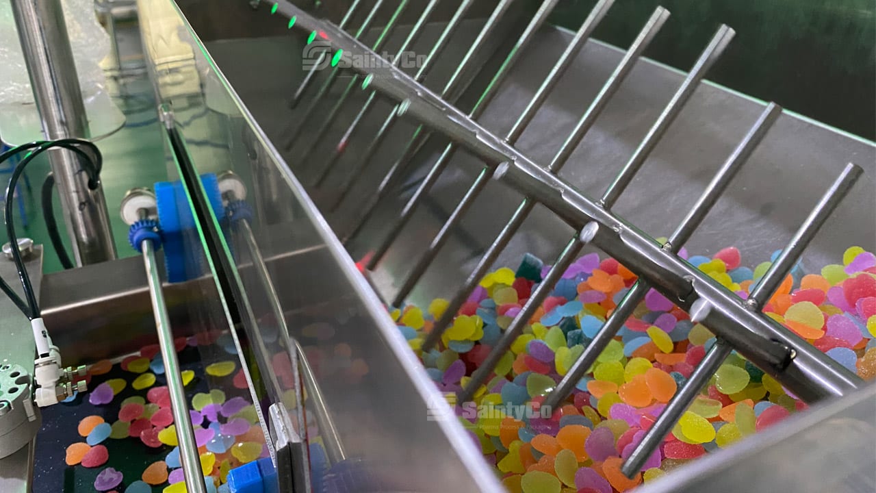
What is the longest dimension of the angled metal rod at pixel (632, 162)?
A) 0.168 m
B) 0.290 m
B) 0.290 m
